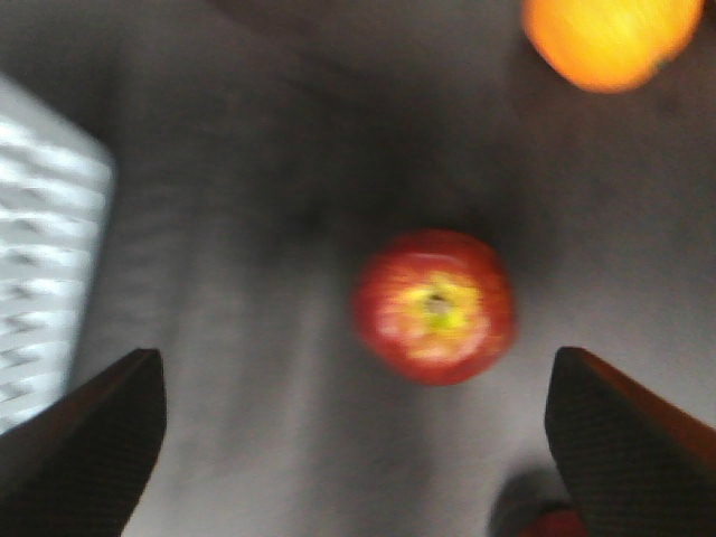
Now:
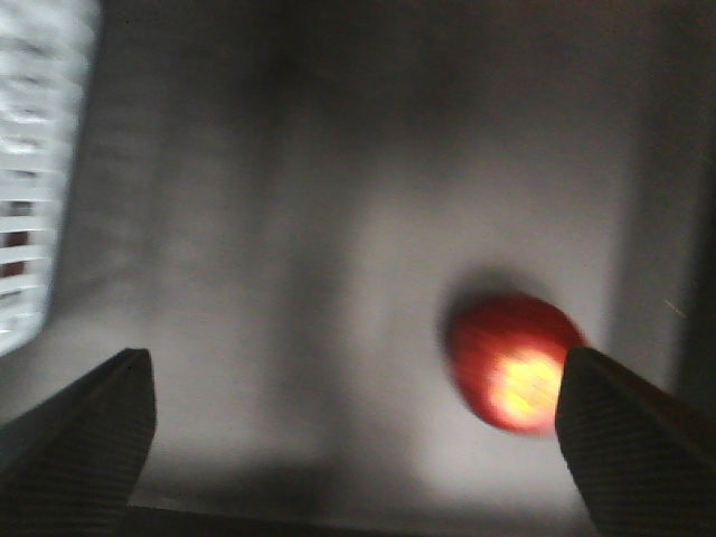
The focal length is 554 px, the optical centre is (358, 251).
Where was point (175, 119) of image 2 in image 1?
[188, 279]
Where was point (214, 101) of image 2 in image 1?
[230, 260]
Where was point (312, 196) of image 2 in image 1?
[333, 368]
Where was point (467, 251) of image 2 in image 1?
[519, 444]
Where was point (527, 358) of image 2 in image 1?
out of view
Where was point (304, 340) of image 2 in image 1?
out of view
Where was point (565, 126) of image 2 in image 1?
[636, 294]
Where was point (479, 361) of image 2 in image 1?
out of view
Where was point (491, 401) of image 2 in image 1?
out of view
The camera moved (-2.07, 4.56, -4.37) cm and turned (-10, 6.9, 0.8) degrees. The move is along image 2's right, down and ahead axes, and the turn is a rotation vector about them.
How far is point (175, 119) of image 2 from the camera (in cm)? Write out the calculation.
Same point in image 1: (188, 279)
Lens distortion: small
Without the rotation = (188, 279) rotated by (10, -6.9, -0.8) degrees = (110, 184)
Disparity in x = 110 - 175 = -65 px
Pixels from centre = 110 - 358 = -248 px
Depth = (focal length * move right - pixels from centre * move ahead) / disparity = (554 * (-2.07) - (-248) * (-4.37)) / (-65) = (-1146.78 - 1083.76) / (-65) = -2230.54 / (-65) = 34.3 cm
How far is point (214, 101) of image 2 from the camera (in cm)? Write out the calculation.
Same point in image 1: (230, 260)
Lens distortion: small
Without the rotation = (230, 260) rotated by (10, -6.9, -0.8) degrees = (155, 163)
Disparity in y = 163 - 101 = 62 px
Pixels from centre = 163 - 251 = -88 px
Depth = (focal length * move down - pixels from centre * move ahead) / disparity = (554 * 4.56 - (-88) * (-4.37)) / 62 = (2526.24 - 384.56) / 62 = 2141.68 / 62 = 34.5 cm
